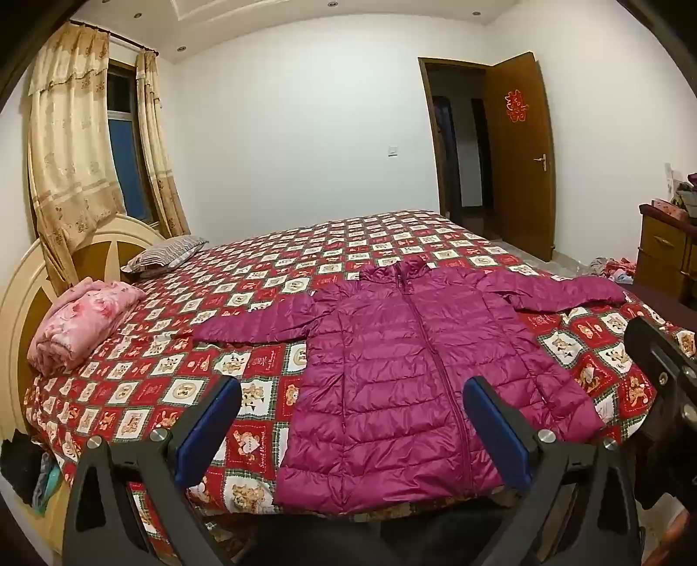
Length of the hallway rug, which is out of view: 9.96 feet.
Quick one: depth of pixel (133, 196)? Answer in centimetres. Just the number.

139.2

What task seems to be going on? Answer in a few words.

Folding a jacket.

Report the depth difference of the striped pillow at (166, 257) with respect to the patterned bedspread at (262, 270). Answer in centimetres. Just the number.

27.1

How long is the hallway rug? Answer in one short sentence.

The hallway rug is 9.96 feet long.

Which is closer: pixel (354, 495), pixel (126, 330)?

pixel (354, 495)

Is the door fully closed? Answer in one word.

No

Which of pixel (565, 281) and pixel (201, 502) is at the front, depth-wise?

pixel (201, 502)

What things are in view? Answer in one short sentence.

There is a purple puffer jacket, a bed with a red patterned cover, a striped pillow, a folded pink blanket, curtains, an open door, a wooden cabinet and gripper arms.

